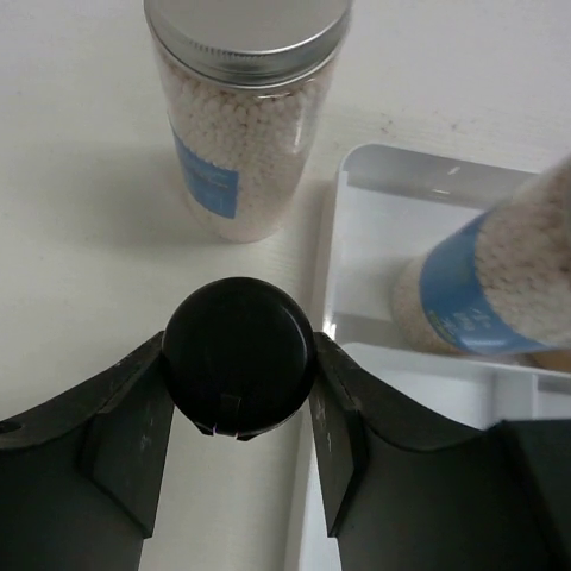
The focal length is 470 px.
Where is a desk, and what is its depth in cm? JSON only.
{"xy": [16, 237], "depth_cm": 25.1}
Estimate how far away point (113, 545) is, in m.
0.087
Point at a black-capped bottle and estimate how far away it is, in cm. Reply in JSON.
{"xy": [238, 355], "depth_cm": 12.0}
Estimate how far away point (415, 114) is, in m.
0.281
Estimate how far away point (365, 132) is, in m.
0.277
